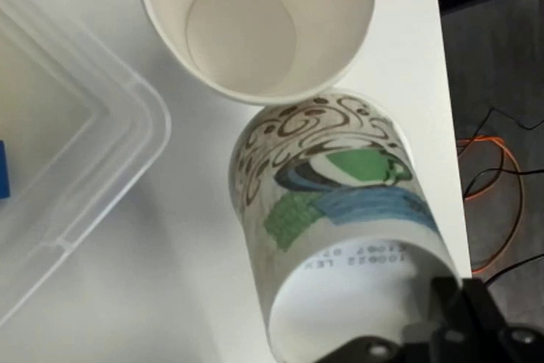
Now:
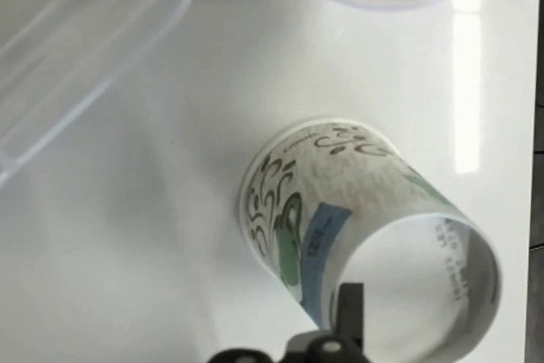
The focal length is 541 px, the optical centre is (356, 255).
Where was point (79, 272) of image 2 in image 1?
[112, 316]
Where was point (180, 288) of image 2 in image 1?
[188, 321]
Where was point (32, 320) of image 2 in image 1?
[81, 355]
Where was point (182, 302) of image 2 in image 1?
[191, 333]
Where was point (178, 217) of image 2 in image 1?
[182, 268]
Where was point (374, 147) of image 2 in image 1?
hidden
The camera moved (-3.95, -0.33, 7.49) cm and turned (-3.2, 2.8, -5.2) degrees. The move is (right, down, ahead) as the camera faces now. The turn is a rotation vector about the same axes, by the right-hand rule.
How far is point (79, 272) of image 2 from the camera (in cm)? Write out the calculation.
Same point in image 1: (112, 316)
Lens distortion: small
With the camera's turn undone = (112, 316) rotated by (3.2, -2.8, 5.2) degrees = (77, 263)
Shift in y = 263 − 272 = -9 px, too small to triangulate
Depth ≈ 24.4 cm
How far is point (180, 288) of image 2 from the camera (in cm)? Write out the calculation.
Same point in image 1: (188, 321)
Lens distortion: small
With the camera's turn undone = (188, 321) rotated by (3.2, -2.8, 5.2) degrees = (155, 275)
Shift in x = 155 − 180 = -25 px
Pixels from centre = 155 − 356 = -201 px
Depth = (focal length × move right − pixels from centre × move ahead) ÷ shift = (541 × (-3.95) − (-201) × 7.49) ÷ (-25) = (-2136.95 − (-1505.49)) ÷ (-25) = -631.46 ÷ (-25) = 25.3 cm
